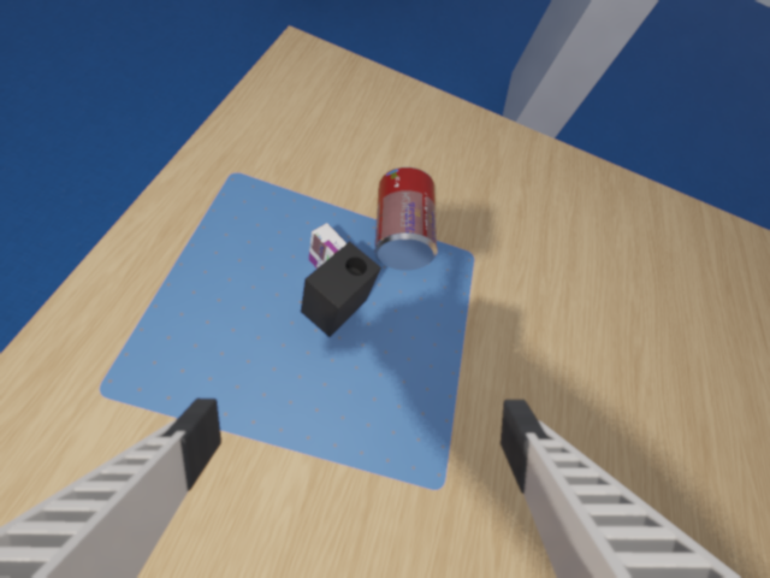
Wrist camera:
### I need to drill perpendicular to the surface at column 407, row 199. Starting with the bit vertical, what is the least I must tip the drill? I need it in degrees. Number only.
14

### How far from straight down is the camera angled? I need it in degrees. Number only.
32

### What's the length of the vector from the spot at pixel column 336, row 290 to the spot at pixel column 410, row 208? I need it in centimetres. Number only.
14.2

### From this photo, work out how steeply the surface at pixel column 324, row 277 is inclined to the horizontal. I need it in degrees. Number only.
0

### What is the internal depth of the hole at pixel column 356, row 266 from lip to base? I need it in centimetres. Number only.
2.2

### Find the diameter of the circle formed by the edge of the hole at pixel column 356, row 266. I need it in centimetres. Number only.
2.2

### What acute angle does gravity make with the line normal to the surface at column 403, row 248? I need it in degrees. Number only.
90

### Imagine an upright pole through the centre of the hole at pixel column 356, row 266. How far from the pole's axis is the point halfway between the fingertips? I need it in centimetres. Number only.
18.9

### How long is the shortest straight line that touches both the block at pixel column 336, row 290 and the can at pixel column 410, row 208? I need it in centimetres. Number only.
4.0

